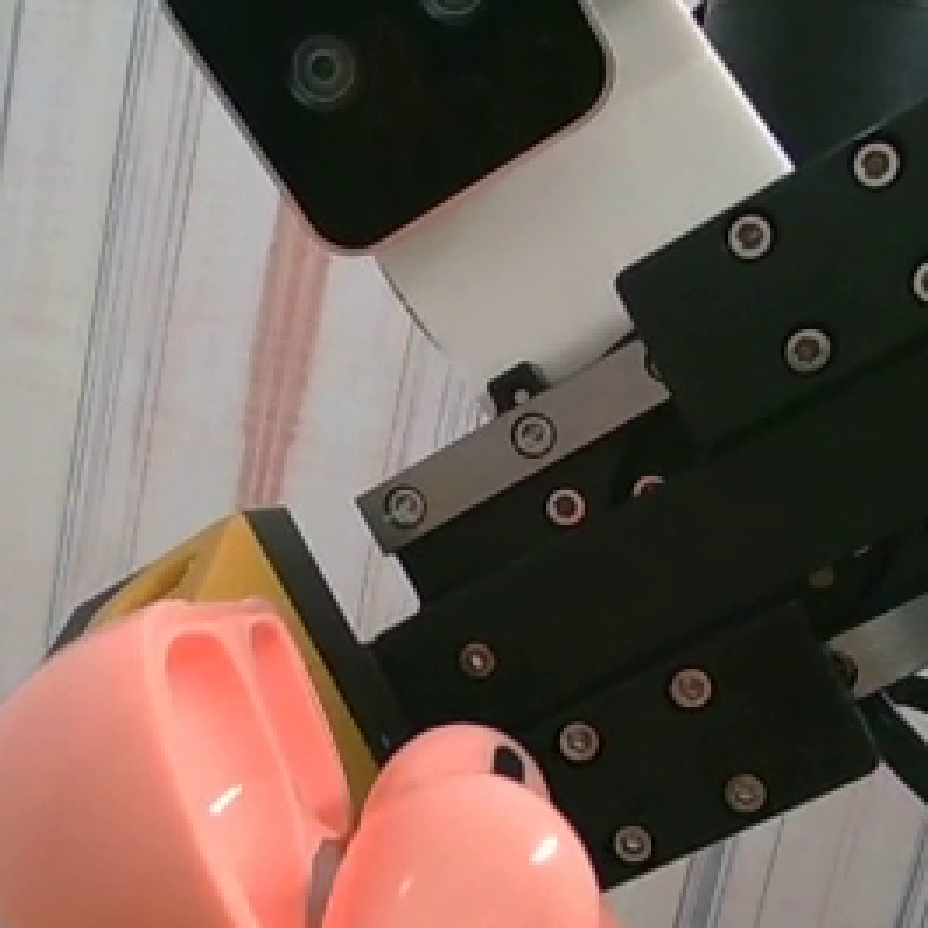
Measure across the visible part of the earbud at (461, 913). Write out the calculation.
Physical size ≈ 1.4 cm
Endpoints: (327, 913), (597, 913)
Size in pixels = 597 - 327 = 270 px
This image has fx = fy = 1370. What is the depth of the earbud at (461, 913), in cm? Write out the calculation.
Distance from the camera = focal length * physical size / size in pixels = 1370 * 1.4 / 270 = 7.1 cm
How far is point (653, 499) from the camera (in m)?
0.17
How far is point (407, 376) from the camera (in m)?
0.77
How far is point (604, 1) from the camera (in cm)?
16.7
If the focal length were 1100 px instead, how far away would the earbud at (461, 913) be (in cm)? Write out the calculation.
Distance from the camera = focal length * physical size / size in pixels = 1100 * 1.4 / 270 = 5.7 cm
